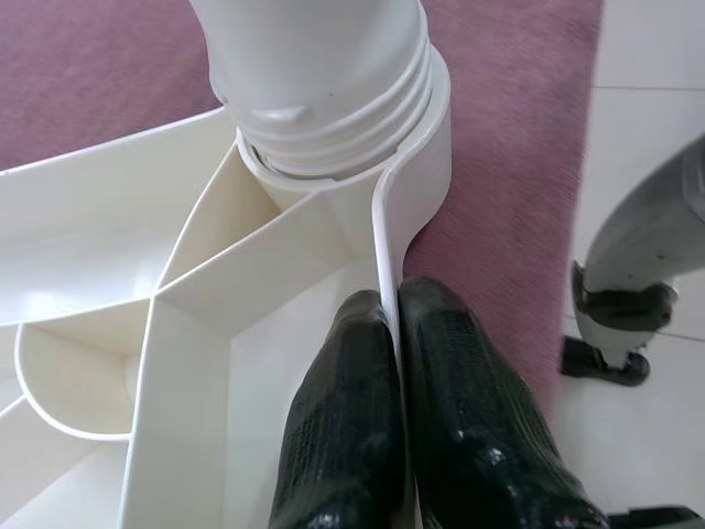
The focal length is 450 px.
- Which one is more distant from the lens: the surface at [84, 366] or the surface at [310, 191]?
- the surface at [84, 366]
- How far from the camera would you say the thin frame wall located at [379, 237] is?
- 94 mm
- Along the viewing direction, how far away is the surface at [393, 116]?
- 103 mm
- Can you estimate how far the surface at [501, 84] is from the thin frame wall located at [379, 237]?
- 101 mm
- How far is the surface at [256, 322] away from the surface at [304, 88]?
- 84 mm
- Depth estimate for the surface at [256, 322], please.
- 151 mm
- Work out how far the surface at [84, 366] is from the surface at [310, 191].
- 102 mm
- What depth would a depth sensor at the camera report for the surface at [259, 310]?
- 148 mm
